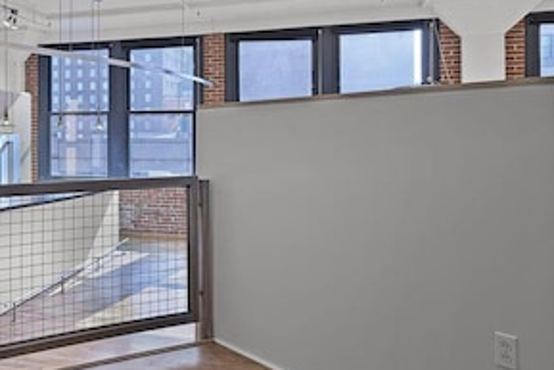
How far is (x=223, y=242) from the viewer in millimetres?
3380

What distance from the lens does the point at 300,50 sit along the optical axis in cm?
818

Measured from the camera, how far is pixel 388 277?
2.64 meters

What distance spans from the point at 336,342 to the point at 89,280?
9.17ft

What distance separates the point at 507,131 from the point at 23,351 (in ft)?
7.39

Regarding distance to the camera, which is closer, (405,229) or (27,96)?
(405,229)

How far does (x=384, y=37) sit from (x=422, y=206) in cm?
592

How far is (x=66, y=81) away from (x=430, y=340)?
24.4 feet

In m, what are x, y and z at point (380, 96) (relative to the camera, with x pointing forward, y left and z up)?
(2.66, -0.42, 0.39)

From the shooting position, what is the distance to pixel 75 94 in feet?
27.9

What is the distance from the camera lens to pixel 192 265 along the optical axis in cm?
336

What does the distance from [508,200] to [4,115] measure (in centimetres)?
674

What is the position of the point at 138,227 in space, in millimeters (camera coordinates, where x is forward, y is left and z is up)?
(7986, 1924, -586)

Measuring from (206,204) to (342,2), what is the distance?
479 centimetres

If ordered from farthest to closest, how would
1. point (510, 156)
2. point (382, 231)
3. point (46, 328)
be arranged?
point (46, 328), point (382, 231), point (510, 156)

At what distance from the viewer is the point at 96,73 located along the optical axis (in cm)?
843

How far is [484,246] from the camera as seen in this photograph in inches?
91.7

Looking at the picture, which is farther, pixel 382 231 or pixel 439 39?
pixel 439 39

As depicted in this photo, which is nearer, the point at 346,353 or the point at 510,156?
the point at 510,156

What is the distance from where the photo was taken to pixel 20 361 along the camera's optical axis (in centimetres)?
316

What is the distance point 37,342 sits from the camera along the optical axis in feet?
9.07

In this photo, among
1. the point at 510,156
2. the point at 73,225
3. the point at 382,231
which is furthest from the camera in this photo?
the point at 73,225

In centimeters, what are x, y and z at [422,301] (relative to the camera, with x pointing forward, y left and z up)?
(253, -54, -45)
